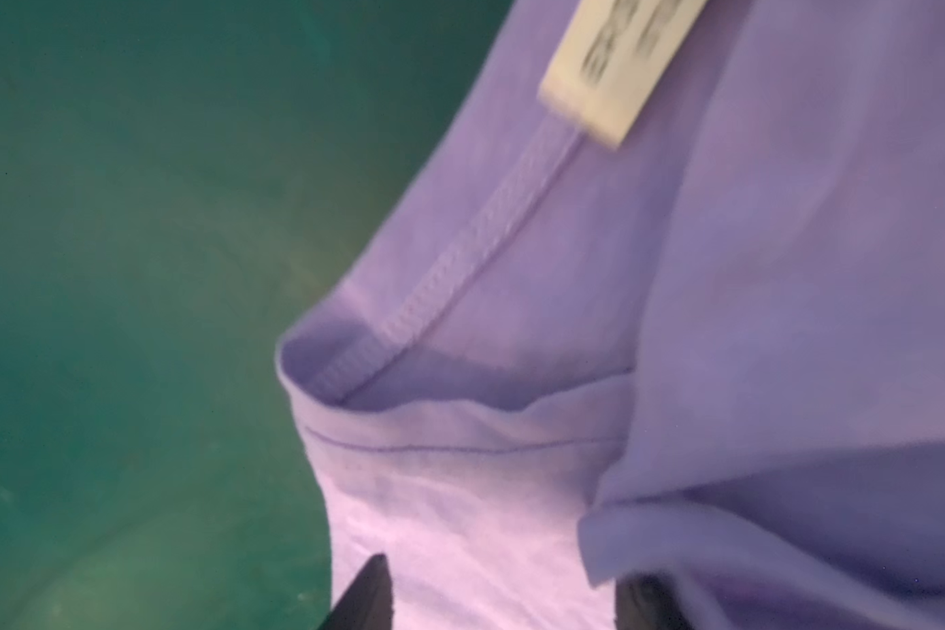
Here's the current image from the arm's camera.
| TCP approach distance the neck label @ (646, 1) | 1.6 cm |
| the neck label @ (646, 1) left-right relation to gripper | right |
